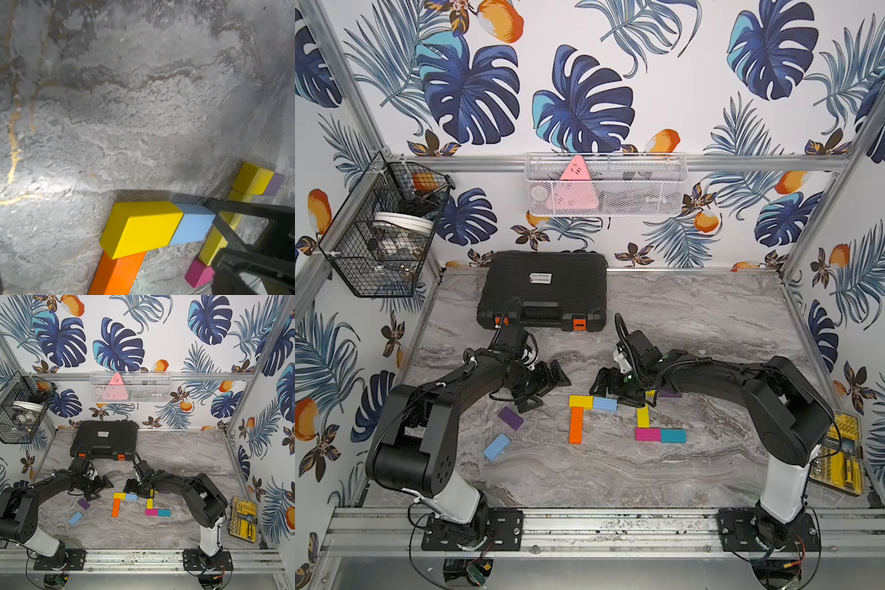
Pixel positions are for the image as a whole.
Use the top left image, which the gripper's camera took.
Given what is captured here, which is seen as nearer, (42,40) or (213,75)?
(42,40)

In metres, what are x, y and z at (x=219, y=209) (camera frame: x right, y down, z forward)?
(0.066, 0.055, 0.229)

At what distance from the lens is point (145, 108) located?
0.418ft

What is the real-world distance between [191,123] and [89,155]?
82 millimetres

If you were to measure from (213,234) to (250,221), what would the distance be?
0.138 meters

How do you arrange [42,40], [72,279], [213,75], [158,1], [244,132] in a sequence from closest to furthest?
[42,40]
[158,1]
[72,279]
[213,75]
[244,132]

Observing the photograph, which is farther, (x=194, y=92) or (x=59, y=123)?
(x=194, y=92)

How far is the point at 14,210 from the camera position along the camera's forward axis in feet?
0.301

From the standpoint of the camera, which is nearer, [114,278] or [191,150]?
[114,278]

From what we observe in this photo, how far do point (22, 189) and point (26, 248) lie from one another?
3.4 cm

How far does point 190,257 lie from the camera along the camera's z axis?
10.39 inches

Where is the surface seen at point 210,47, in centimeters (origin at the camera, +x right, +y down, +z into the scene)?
(3.7, -5.7, 14.9)

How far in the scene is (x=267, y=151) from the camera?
0.994ft

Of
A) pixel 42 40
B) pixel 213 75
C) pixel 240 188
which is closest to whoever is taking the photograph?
pixel 42 40

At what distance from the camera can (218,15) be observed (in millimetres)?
143

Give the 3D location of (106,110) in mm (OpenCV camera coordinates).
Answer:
(-21, -17, 109)

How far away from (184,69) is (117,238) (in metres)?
0.102

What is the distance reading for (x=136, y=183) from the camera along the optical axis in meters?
0.147

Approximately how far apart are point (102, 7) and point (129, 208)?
0.333ft

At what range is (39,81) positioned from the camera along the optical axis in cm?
8.1

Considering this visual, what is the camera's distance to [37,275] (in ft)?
0.379

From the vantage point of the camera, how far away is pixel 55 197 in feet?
0.345
